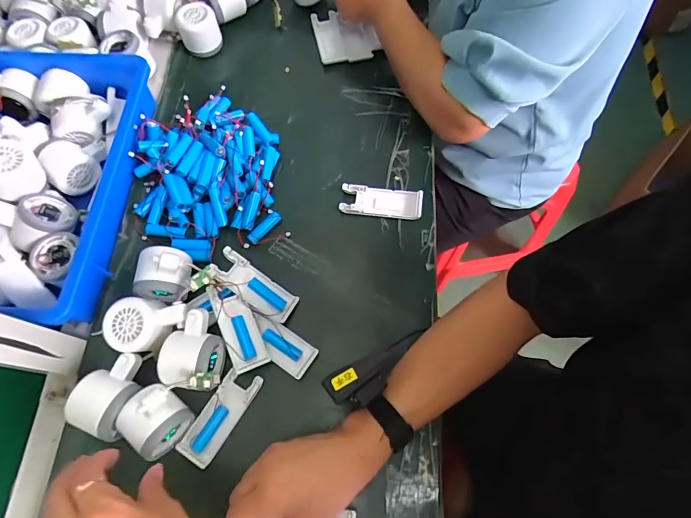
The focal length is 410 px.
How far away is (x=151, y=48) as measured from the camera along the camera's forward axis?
64.1 cm

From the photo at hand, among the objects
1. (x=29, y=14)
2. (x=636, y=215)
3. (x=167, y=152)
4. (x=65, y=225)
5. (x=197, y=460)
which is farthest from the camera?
(x=29, y=14)

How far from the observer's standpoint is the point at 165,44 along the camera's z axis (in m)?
0.662

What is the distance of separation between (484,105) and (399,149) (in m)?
0.131

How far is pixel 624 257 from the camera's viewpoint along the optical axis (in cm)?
33.6

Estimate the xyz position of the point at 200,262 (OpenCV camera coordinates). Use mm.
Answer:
(-182, 5, 521)

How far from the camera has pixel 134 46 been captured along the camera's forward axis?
1.999 ft

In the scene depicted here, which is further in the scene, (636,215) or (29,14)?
(29,14)

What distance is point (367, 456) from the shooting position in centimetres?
38.5

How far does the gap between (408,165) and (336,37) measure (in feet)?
0.854

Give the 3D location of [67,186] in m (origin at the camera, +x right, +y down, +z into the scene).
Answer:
(-0.355, -0.093, 0.530)

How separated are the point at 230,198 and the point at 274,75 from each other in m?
0.238

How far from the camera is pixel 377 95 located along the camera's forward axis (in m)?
0.624

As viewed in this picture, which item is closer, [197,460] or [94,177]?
[197,460]

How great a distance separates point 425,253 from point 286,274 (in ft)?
0.584

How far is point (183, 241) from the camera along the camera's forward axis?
52.6 centimetres

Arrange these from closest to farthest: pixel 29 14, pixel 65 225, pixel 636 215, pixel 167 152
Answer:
pixel 636 215 < pixel 65 225 < pixel 167 152 < pixel 29 14

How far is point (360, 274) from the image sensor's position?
52.3 centimetres

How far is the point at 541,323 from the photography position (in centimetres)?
40.5

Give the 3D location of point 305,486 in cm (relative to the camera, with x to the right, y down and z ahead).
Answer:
(-3.6, 20.3, 36.9)

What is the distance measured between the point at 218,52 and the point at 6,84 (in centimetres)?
29.0

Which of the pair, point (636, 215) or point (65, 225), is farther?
point (65, 225)

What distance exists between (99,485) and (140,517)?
0.039m
